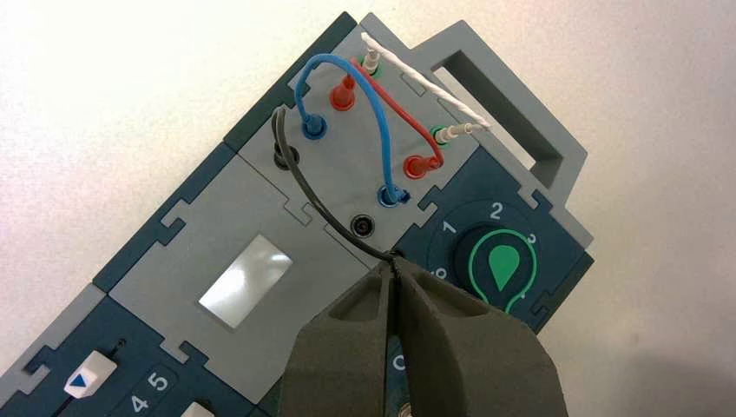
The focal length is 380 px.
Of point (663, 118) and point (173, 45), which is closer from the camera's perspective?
point (173, 45)

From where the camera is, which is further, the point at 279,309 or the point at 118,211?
the point at 118,211

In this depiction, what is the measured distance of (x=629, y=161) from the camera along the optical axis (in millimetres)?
337

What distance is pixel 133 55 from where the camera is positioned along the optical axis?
0.259 meters

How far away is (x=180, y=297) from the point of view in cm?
19.5

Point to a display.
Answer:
(245,279)

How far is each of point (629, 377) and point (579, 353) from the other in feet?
0.201

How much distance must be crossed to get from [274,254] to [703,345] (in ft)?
1.385

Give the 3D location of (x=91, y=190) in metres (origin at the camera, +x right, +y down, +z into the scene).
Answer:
(-0.190, -0.014, 0.257)

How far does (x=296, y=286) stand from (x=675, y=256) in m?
0.360

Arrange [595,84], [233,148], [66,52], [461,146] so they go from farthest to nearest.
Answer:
1. [595,84]
2. [66,52]
3. [461,146]
4. [233,148]

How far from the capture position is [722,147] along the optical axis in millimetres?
355

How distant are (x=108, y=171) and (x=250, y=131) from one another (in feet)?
0.442

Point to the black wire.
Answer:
[305,187]

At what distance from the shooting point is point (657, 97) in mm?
340

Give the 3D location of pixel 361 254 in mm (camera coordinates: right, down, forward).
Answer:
(-3, 24, 212)

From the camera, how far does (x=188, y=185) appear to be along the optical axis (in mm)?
192

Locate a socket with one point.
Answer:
(285, 156)

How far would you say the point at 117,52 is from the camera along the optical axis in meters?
0.257

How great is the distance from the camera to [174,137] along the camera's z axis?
0.872 ft
